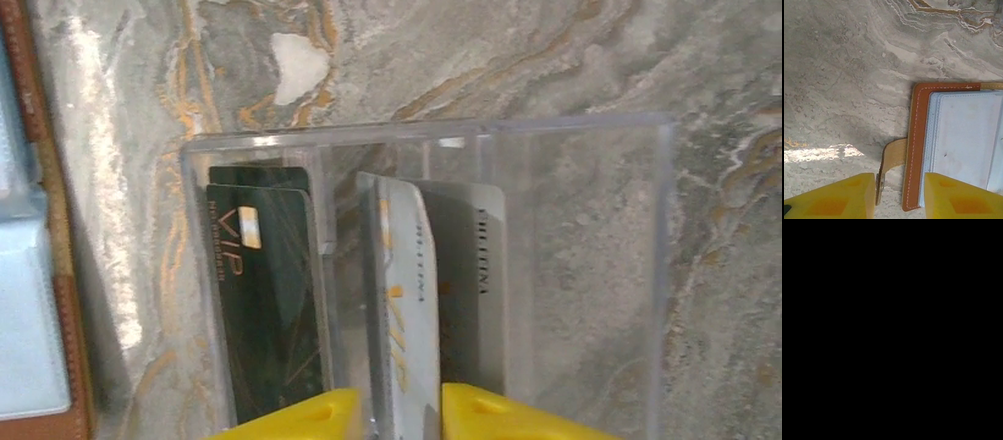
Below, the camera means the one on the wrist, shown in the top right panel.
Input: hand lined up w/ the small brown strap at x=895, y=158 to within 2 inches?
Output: yes
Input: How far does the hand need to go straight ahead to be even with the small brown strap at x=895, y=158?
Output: 0.056 meters
